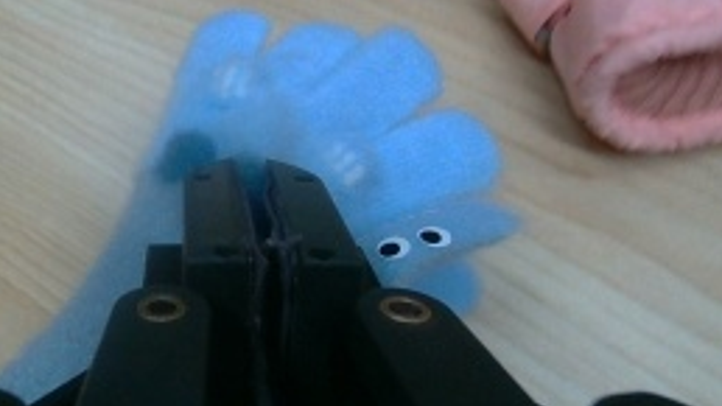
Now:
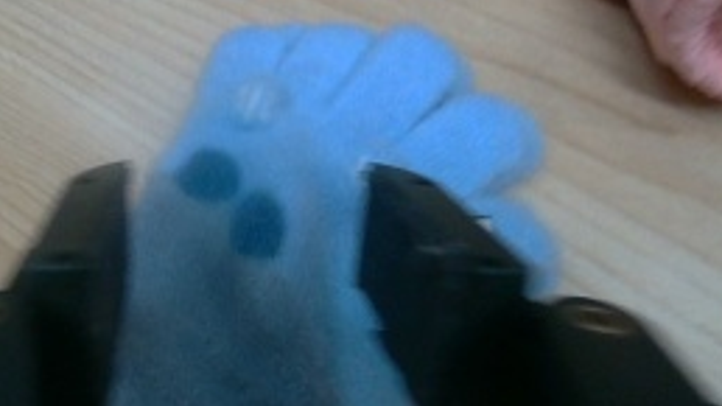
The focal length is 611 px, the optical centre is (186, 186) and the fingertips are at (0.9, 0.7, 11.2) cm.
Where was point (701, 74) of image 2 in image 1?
[608, 130]
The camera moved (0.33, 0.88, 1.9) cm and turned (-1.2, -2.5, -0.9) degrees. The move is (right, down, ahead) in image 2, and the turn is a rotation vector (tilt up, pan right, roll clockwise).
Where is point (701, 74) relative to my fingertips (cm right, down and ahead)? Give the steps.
In image 1: (608, 130)
Lens distortion: small
With the camera's turn undone = (608, 130) rotated by (1.2, 2.5, 0.9) degrees = (651, 122)
Shift in x = 651 - 701 = -50 px
Pixels from centre = 651 - 186 = 465 px
Depth = (focal length * move right - pixels from centre * move ahead) / shift = (611 * 0.33 - 465 * 1.9) / (-50) = (201.63 - 883.5) / (-50) = -681.87 / (-50) = 13.6 cm
Right of the camera = (x - centre x) * depth / focal length = (701 - 186) * 13.6 / 611 = 11.5 cm
Down from the camera = (y - centre y) * depth / focal length = (74 - 186) * 13.6 / 611 = -2.5 cm
Offset = (right, down, depth) - fingertips = (11.5, -2.5, 13.6) - (0.9, 0.7, 11.2) = (10.6, -3.2, 2.4) cm
Between the fingers? no
